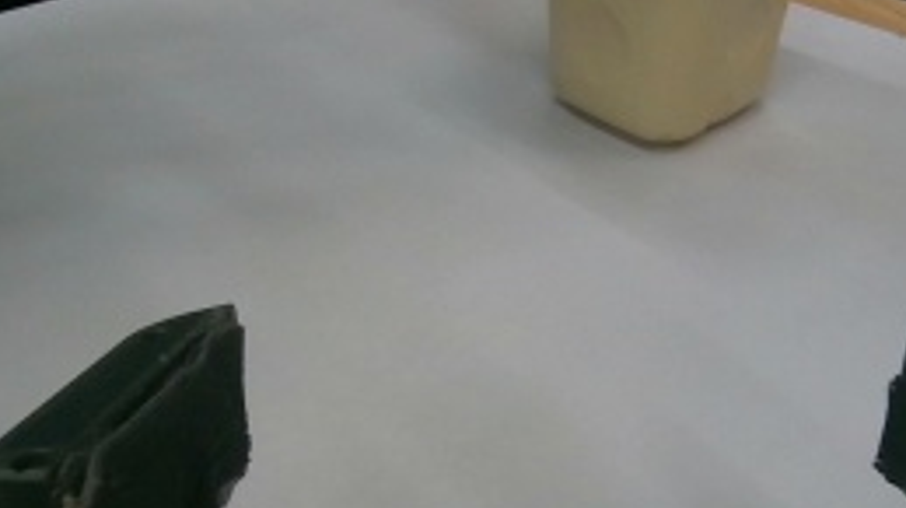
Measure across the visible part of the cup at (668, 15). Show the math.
True span ≈ 9.7 cm
Opposite edges: (550, 15), (785, 15)
Span in pixels = 785 − 550 = 235 px
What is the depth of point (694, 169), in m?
0.316
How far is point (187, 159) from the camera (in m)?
0.340
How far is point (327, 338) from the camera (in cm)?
25.4
